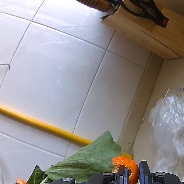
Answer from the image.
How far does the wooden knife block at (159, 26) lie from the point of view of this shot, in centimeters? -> The wooden knife block at (159, 26) sits about 34.5 cm away.
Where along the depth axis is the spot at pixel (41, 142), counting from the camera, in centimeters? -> Somewhere near 49.6 cm.
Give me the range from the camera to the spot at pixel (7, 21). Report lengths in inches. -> Roughly 19.8 in.
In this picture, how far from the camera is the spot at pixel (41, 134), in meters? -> It's roughly 0.499 m from the lens.
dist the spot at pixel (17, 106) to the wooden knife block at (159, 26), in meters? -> It comes to 0.408 m.
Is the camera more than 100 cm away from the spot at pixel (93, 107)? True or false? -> false
